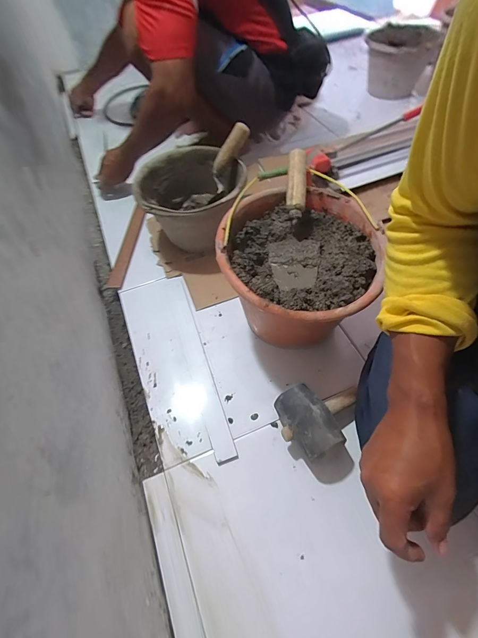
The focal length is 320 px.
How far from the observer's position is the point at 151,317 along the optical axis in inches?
26.98

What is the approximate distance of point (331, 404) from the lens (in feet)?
1.693

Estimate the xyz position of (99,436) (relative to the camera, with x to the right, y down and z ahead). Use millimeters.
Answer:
(-181, 152, 410)

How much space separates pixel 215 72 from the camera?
2.496 ft

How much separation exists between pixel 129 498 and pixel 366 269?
0.478m

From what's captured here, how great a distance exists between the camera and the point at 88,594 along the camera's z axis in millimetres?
265

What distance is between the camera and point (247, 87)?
2.755ft

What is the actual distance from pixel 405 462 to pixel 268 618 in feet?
0.967

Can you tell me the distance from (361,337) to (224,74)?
0.713 m

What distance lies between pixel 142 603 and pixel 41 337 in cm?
31.2

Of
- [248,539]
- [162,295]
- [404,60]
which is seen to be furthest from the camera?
[404,60]

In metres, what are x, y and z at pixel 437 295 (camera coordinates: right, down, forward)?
(0.201, -0.024, 0.322)

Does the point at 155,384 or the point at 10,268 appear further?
the point at 155,384

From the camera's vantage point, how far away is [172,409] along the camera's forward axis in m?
0.566

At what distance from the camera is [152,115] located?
760mm

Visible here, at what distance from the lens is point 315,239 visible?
58.1 centimetres

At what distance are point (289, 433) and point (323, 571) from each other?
0.595 ft

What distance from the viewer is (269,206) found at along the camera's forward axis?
23.68 inches

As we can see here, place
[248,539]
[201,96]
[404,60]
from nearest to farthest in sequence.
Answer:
[248,539], [201,96], [404,60]

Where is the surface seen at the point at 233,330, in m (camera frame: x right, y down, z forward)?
(-0.010, 0.025, 0.658)

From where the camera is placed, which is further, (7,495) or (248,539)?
(248,539)

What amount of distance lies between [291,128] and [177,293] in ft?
2.599

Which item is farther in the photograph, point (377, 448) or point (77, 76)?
point (77, 76)
